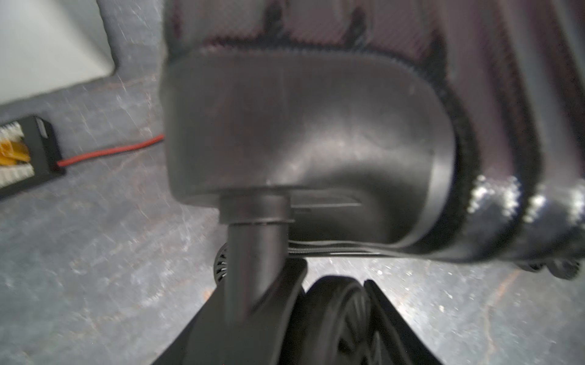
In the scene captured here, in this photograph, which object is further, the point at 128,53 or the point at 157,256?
the point at 128,53

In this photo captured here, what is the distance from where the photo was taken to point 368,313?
71 mm

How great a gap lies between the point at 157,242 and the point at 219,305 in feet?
0.72

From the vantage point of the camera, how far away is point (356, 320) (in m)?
0.07

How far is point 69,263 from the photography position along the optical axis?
209 millimetres

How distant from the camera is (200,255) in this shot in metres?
0.23

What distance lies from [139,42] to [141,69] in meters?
0.04

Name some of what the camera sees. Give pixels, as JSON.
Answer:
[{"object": "thin black zipper track", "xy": [464, 164]}]

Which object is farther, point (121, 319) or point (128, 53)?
point (128, 53)

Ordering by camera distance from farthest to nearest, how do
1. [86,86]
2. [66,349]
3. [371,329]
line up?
1. [86,86]
2. [66,349]
3. [371,329]

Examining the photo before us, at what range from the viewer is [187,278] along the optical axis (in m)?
0.22

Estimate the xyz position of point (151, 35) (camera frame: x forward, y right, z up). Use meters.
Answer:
(0.272, -0.191, 0.178)

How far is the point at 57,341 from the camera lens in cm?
19.5

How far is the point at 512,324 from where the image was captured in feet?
0.87

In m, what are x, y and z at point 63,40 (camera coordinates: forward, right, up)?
(0.193, -0.220, 0.123)

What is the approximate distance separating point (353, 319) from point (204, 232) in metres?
0.21

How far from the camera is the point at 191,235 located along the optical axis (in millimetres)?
231

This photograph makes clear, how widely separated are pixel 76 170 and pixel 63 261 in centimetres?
9.0
